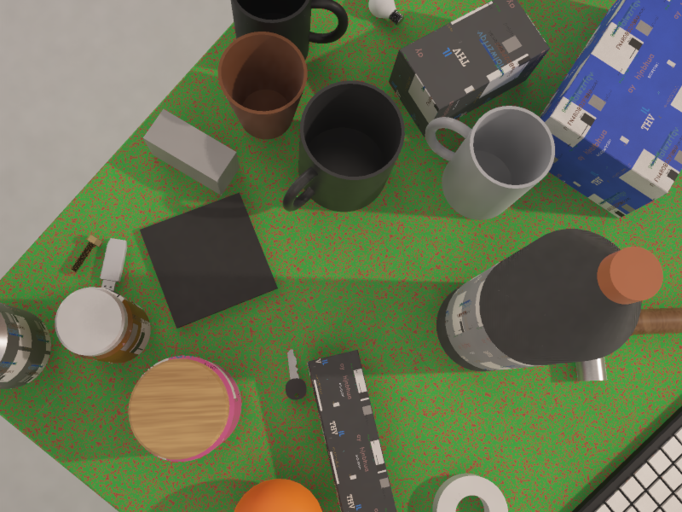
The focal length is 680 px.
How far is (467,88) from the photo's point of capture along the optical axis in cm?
64.9

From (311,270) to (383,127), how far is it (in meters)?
0.155

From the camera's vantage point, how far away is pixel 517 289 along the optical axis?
443mm

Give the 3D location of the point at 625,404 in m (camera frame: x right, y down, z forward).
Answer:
(0.280, 0.147, 0.673)

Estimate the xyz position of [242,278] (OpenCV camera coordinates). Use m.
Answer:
(-0.096, 0.022, 0.663)

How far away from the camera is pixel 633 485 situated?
0.642 meters

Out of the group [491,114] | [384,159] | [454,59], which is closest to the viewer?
[491,114]

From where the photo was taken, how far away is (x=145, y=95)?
4.563ft

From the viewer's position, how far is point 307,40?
68.3cm

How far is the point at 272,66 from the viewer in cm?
66.6

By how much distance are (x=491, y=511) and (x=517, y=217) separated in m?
0.288

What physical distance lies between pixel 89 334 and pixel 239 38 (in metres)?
0.290

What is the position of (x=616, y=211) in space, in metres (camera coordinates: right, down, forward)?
(0.283, -0.046, 0.700)

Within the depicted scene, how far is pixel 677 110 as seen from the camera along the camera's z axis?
0.636 meters

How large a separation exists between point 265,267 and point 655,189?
0.371m

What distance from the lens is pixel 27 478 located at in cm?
123.3

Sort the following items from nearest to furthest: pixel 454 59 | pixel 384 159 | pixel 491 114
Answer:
pixel 491 114
pixel 454 59
pixel 384 159

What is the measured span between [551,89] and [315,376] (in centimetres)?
39.8

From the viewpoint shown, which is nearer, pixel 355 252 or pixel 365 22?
pixel 355 252

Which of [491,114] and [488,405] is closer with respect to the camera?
[491,114]

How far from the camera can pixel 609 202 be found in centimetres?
69.5

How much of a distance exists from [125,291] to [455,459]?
0.355m

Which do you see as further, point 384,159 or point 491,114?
point 384,159
